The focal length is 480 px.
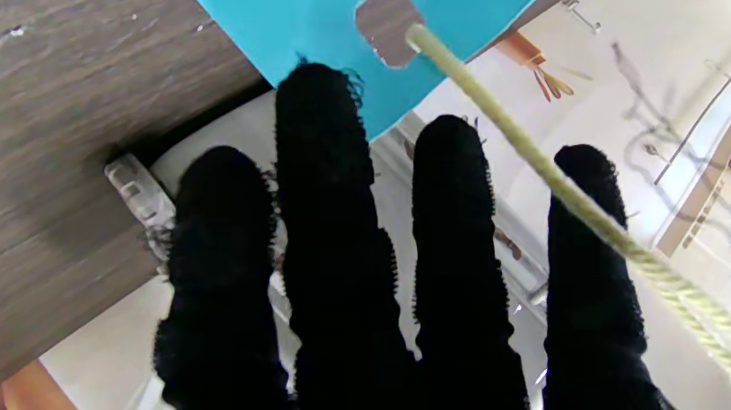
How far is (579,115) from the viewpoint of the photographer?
0.644m

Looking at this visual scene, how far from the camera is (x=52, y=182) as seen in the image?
0.288m

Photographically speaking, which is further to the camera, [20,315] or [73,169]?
[20,315]

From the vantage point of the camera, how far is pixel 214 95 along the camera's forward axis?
33.1cm

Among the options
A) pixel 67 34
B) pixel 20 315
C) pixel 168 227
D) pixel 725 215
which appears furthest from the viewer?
pixel 725 215

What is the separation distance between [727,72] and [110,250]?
89.1 centimetres

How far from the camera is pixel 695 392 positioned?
1.624 ft

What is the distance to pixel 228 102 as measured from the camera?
350 millimetres

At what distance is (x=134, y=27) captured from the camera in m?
0.236

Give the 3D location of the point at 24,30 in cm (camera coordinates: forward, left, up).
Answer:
(20.2, 13.2, 6.9)

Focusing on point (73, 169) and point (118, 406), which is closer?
point (73, 169)

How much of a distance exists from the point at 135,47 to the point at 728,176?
0.752m

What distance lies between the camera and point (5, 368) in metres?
0.428

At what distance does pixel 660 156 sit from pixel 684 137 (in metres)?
0.065

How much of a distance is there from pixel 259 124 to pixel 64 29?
115mm

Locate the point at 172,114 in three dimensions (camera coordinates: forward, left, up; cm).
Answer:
(31.5, 11.8, 5.7)

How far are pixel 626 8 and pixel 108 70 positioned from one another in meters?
0.780

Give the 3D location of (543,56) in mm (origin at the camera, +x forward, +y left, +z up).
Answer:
(676, -264, 221)

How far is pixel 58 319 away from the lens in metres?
0.430

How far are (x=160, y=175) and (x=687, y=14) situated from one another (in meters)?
0.864

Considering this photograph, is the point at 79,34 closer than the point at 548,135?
Yes

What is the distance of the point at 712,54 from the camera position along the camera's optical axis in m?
0.725

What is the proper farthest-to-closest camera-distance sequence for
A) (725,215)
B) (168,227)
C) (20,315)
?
(725,215) → (20,315) → (168,227)
